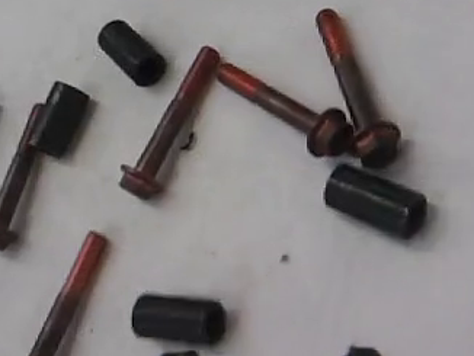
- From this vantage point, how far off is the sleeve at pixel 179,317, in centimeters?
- 28.7 centimeters.
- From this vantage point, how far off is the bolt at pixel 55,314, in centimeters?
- 32.2 centimeters.
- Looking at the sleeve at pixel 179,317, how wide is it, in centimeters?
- 1.9 centimeters.
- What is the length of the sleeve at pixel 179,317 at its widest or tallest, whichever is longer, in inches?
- 1.6 inches.
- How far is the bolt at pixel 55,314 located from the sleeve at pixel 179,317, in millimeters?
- 69 millimeters.
